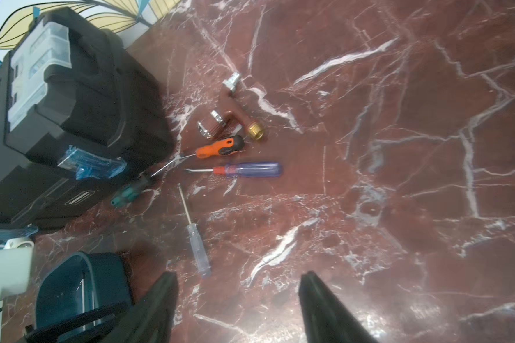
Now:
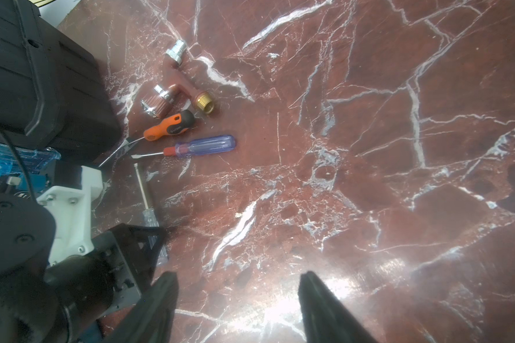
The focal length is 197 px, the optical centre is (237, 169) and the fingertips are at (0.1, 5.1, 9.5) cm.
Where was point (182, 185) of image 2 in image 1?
[227, 202]
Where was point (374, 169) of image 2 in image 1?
[422, 212]
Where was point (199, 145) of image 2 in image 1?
[247, 168]
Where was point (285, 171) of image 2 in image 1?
[329, 202]
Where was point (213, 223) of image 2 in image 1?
[254, 242]
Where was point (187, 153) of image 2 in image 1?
[234, 173]
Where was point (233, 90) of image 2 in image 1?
[282, 120]
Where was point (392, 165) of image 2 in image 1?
[441, 210]
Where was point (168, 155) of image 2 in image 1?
[216, 173]
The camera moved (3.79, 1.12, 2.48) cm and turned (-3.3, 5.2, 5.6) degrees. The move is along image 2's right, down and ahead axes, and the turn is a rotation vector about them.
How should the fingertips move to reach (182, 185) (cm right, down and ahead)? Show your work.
In image 1: (227, 202)
Lens distortion: small
Corrected for the turn = (227, 202) rotated by (3.3, -5.2, -5.6) degrees = (212, 192)
Disparity in x = 212 - 182 = 30 px
Pixels from centre = 212 - 237 = -25 px
Depth = (focal length * move right - pixels from centre * move ahead) / disparity = (197 * 3.79 - (-25) * 2.48) / 30 = (746.63 - (-62)) / 30 = 808.63 / 30 = 27.0 cm
Right of the camera ≈ -7.5 cm
Down from the camera ≈ 2.0 cm
Offset = (right, down, depth) - fingertips = (-7.5, 2.0, 27.0) - (0.1, 5.1, 9.5) = (-7.6, -3.1, 17.5) cm
Between the fingers? no
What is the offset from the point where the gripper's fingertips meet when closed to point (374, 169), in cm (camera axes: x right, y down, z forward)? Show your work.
In image 1: (422, 212)
Lens distortion: small
Corrected for the turn = (422, 212) rotated by (3.3, -5.2, -5.6) degrees = (392, 182)
Disparity in x = 392 - 374 = 18 px
Pixels from centre = 392 - 237 = 155 px
Depth = (focal length * move right - pixels from centre * move ahead) / disparity = (197 * 3.79 - 155 * 2.48) / 18 = (746.63 - 384.4) / 18 = 362.23 / 18 = 20.1 cm
Right of the camera ≈ 14.1 cm
Down from the camera ≈ 0.0 cm
Offset = (right, down, depth) - fingertips = (14.1, 0.0, 20.1) - (0.1, 5.1, 9.5) = (14.0, -5.1, 10.6) cm
Between the fingers? no
